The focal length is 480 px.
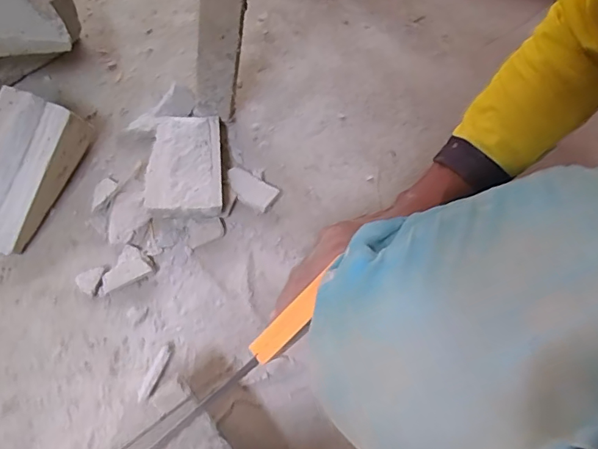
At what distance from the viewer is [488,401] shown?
0.218 metres

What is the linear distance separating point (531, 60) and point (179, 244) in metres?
0.445

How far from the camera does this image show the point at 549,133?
43.6 cm

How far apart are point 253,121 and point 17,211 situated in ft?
1.170

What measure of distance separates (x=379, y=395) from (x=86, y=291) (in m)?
0.460

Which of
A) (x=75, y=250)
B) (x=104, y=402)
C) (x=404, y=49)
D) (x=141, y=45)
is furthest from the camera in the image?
(x=404, y=49)

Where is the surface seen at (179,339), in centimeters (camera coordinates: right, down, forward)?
(-14.8, 13.9, 57.8)

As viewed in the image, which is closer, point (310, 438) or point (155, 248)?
point (310, 438)

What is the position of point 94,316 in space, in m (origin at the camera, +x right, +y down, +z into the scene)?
(-0.251, 0.112, 0.569)

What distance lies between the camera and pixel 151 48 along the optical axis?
0.762 metres

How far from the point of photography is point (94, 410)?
530 millimetres

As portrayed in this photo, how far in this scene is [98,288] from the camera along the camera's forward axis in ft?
1.903

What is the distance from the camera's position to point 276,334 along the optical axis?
419mm

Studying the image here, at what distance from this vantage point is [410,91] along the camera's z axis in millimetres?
822

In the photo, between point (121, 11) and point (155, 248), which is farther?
point (121, 11)

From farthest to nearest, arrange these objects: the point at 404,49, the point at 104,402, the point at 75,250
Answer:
the point at 404,49 → the point at 75,250 → the point at 104,402

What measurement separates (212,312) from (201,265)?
0.064 meters

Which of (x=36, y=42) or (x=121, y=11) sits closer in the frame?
(x=36, y=42)

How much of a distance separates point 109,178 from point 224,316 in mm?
250

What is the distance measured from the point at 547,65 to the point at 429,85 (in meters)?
0.428

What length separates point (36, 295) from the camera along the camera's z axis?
1.884 ft

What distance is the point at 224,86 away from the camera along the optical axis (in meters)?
0.647

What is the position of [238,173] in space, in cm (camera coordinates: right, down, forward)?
(-8.7, -7.3, 66.7)
